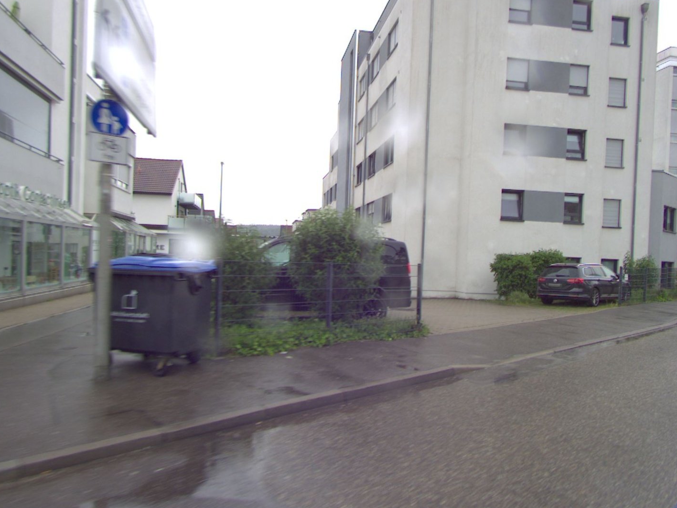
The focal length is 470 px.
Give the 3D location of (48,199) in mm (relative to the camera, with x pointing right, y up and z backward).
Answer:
(-8712, 1570, -13876)

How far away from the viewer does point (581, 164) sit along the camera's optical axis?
22078 millimetres

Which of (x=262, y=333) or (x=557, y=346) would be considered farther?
(x=557, y=346)

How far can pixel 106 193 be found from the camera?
2222 cm

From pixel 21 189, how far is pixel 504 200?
60.8 ft

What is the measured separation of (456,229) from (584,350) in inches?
551

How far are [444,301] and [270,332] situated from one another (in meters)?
13.0

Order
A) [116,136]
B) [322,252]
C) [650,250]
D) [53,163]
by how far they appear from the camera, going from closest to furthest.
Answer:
1. [116,136]
2. [322,252]
3. [53,163]
4. [650,250]

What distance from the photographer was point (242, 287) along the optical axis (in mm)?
7845

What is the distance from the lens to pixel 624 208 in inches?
934

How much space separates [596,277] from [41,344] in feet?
53.1

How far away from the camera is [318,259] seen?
8.71m

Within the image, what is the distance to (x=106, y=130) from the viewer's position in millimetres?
5030

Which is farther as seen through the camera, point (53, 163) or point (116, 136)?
point (53, 163)

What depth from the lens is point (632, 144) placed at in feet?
77.6

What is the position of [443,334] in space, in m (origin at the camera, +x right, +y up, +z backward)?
(2.02, -1.51, -9.27)

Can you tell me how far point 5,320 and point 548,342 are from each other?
10.8 m

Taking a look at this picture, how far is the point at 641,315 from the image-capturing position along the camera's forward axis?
1372cm

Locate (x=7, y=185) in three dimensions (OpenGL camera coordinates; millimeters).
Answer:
(-8223, 1633, -11458)

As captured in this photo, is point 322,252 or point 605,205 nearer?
point 322,252

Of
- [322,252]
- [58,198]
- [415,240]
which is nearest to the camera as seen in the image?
[322,252]

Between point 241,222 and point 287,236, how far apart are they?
1.03m

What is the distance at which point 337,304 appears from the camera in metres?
8.62
